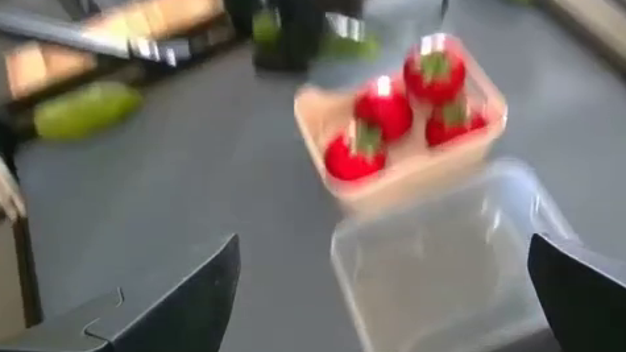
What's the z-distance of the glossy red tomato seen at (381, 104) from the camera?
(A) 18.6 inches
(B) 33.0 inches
A
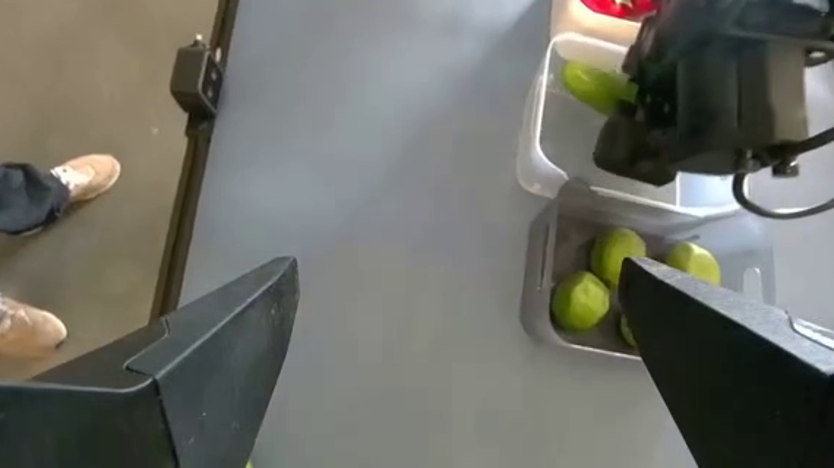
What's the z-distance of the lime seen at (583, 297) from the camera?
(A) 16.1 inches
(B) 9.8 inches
A
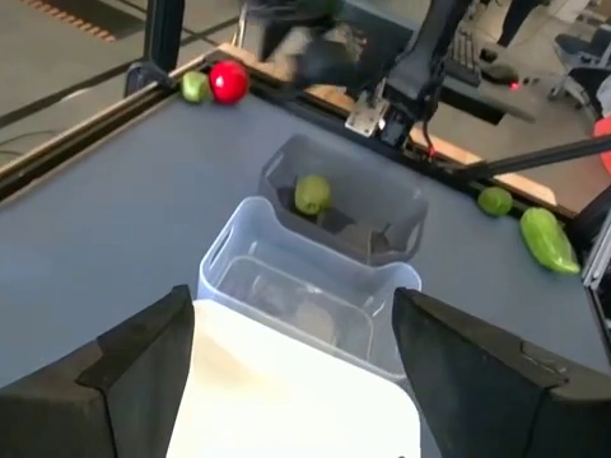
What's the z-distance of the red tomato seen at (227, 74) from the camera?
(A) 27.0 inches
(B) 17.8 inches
A
